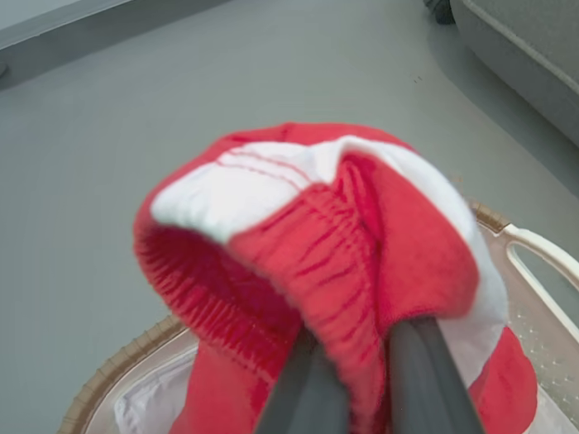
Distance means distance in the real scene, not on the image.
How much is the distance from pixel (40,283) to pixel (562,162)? 57.1 cm
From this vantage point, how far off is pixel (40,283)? 41.8 cm
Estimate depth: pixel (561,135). 44.9 cm
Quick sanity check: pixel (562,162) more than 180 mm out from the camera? yes
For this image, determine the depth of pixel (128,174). 46.7 cm
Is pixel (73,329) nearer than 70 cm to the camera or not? yes
